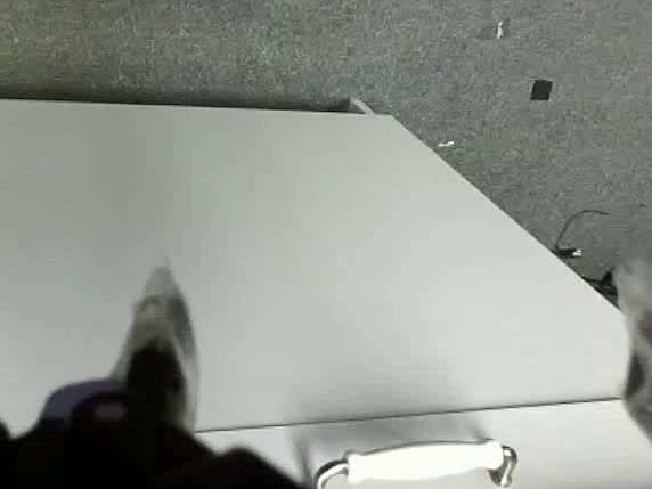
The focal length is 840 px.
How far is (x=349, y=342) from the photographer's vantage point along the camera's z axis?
63.9 centimetres

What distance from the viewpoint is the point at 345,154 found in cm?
106.3

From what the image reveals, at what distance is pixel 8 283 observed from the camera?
62.1cm

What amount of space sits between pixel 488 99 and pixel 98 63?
70.4cm

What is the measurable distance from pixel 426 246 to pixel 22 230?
0.38m

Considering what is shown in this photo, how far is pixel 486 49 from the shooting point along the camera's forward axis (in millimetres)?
1487

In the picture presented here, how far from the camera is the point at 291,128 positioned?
3.695ft

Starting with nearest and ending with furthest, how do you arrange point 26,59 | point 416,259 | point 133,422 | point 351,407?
point 133,422 < point 351,407 < point 416,259 < point 26,59

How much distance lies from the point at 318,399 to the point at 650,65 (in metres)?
1.31

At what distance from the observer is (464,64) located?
4.861 ft

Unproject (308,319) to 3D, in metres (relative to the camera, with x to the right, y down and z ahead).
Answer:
(-0.015, 0.059, 0.656)

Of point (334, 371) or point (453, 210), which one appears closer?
point (334, 371)

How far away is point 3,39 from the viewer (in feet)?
3.72

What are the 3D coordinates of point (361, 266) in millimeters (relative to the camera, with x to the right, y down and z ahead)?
(31, 20, 760)

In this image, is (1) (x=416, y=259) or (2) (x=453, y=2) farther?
(2) (x=453, y=2)

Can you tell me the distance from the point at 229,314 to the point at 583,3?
112.5cm

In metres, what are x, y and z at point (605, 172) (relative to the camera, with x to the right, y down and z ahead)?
(0.549, -0.142, 1.734)

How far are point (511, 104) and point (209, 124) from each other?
2.260ft

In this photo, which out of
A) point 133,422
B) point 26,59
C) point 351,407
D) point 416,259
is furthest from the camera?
point 26,59

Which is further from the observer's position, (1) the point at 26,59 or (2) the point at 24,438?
(1) the point at 26,59

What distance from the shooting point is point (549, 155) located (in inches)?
65.25

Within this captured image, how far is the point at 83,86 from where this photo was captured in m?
1.21

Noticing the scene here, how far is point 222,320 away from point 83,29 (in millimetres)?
708
